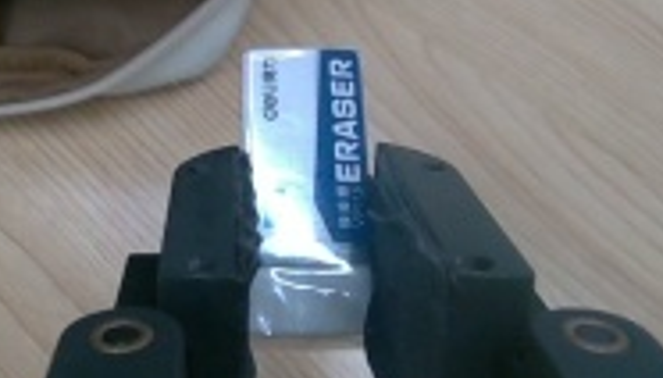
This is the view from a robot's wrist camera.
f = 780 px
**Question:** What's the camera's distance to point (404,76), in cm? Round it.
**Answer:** I'd estimate 19 cm.

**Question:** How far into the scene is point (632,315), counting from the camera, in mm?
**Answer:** Roughly 163 mm.

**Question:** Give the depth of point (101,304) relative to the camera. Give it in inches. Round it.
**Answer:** About 6 in from the camera.

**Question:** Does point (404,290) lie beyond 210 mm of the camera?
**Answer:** No

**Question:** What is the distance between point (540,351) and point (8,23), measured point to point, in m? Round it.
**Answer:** 0.15 m or so.

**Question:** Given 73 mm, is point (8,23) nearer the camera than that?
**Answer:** No

